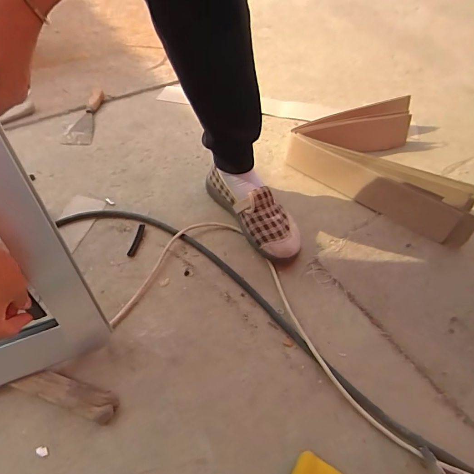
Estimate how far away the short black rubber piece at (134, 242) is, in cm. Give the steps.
Edge pixels: (144, 224), (129, 257)
Actual size across the line of sight ~ 6.8 cm
Size in pixels = sqrt((144 - 129)**2 + (257 - 224)**2) = 36 px
Focal length ~ 360 px
Distance from the camera = focal length * actual size / size in pixels = 360 * 6.8 / 36 = 68.0 cm
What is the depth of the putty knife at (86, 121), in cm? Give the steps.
Edge pixels: (94, 89), (77, 145)
Actual size across the line of sight ~ 14.3 cm
Size in pixels = sqrt((94 - 77)**2 + (145 - 89)**2) = 59 px
Distance from the camera = focal length * actual size / size in pixels = 360 * 14.3 / 59 = 87.3 cm
